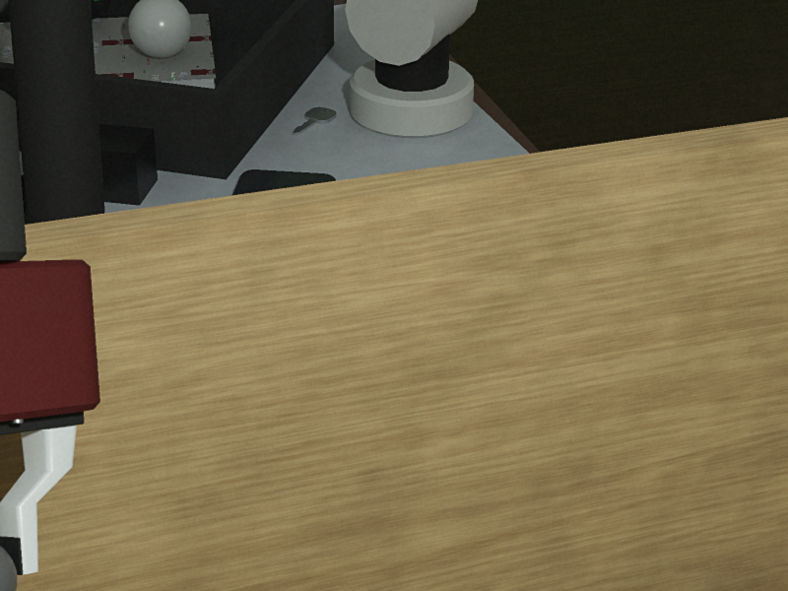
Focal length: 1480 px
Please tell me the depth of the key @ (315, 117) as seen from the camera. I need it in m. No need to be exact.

Depth: 1.3m.

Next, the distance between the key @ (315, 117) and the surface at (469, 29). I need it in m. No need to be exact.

Looks like 2.3m.

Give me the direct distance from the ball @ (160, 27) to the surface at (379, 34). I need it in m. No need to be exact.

Around 0.2m, point to point.

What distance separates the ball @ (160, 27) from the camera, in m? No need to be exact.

Depth: 1.3m.

